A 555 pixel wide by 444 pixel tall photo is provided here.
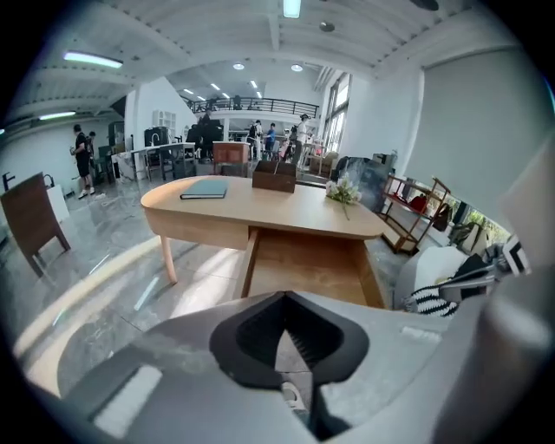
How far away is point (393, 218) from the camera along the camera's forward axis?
1398 mm

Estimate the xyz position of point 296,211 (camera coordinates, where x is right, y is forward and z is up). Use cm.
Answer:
(4.7, 39.7, 4.4)

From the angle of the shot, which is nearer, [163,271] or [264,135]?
[163,271]

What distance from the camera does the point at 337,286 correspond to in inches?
12.62

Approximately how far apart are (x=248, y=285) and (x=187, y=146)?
3.111 meters

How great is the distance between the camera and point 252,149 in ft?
13.484

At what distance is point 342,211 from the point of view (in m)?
0.465

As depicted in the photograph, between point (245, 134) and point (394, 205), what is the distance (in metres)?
4.843

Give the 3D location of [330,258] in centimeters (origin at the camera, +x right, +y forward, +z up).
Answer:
(15.6, 38.7, -10.4)

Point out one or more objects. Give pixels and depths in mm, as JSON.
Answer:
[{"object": "teal book", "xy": [204, 188], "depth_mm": 450}, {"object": "open drawer", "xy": [303, 264], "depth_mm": 361}]

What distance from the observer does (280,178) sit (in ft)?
1.762

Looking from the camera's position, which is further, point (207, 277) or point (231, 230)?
point (207, 277)

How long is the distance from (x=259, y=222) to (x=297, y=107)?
600.6cm

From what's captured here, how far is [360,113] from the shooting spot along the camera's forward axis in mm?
2058

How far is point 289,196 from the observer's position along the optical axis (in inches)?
20.40

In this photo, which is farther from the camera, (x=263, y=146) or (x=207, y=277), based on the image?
(x=263, y=146)

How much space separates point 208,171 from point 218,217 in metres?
2.891

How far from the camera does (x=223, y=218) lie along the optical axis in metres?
0.308
